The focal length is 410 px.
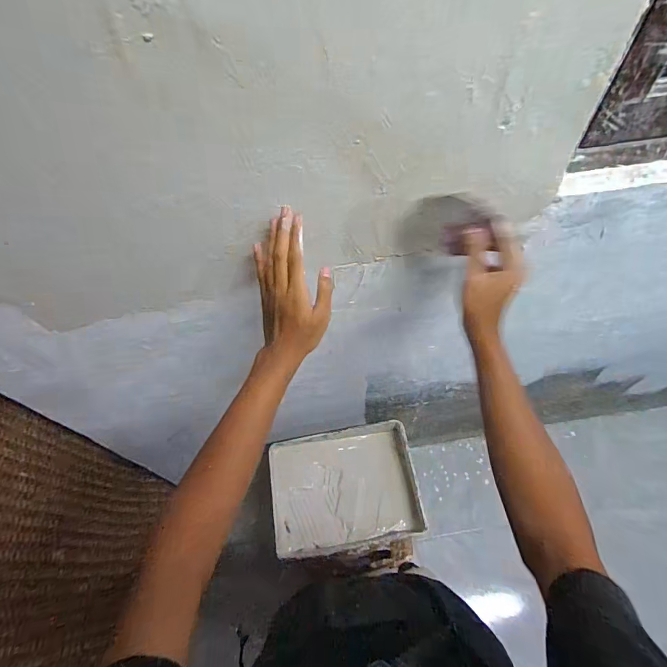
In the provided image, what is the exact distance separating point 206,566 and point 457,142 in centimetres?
50.1

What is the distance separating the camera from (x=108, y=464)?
3.909 ft

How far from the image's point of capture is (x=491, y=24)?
0.355 m

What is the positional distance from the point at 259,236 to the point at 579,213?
42.8 centimetres

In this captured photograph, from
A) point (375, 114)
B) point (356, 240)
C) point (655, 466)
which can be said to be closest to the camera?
point (375, 114)

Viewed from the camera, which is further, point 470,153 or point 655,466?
point 655,466

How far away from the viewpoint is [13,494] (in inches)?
35.83

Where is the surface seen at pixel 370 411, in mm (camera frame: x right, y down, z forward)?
(99, 210, 1099)

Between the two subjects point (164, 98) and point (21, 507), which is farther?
point (21, 507)

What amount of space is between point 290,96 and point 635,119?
0.408 metres

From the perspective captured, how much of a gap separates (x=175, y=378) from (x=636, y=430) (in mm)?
1836

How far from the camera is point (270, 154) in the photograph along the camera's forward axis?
42.5cm

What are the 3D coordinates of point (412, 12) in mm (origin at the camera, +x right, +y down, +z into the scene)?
(63, -257, 337)

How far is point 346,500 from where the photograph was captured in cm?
100.6

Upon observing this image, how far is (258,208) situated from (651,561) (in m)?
1.728

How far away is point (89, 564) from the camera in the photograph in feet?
3.433

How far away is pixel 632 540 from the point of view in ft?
4.611

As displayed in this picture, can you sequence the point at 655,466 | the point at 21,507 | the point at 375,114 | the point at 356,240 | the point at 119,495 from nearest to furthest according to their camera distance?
1. the point at 375,114
2. the point at 356,240
3. the point at 21,507
4. the point at 119,495
5. the point at 655,466

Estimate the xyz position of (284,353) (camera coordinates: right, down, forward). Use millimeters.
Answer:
(-57, 24, 483)

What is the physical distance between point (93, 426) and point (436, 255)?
2.887 feet

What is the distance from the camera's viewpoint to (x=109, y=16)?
0.311m

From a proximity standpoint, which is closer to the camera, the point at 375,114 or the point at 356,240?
the point at 375,114

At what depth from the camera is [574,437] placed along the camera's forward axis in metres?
1.494
